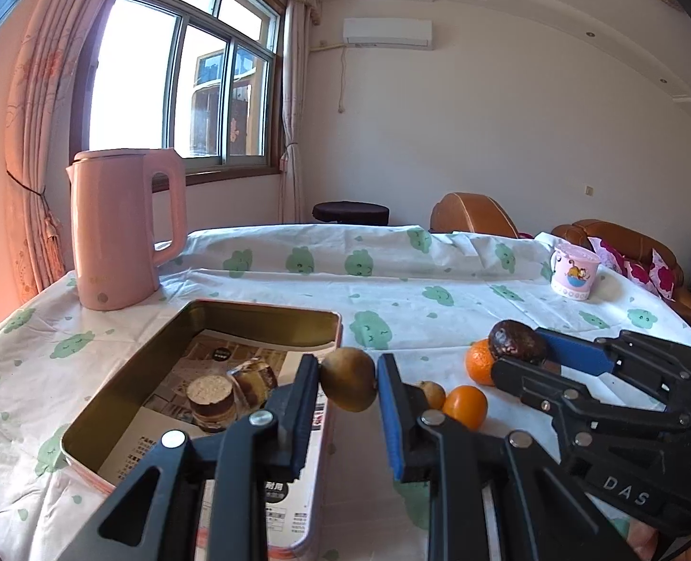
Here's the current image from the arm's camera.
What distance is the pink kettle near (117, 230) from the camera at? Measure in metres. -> 0.292 metres
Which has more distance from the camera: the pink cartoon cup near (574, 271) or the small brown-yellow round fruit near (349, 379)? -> the pink cartoon cup
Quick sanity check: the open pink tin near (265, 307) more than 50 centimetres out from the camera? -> no
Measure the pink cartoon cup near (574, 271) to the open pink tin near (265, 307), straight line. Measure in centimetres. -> 50.3 centimetres
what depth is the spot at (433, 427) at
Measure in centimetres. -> 7.2 centimetres
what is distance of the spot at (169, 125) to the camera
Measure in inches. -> 44.0 inches
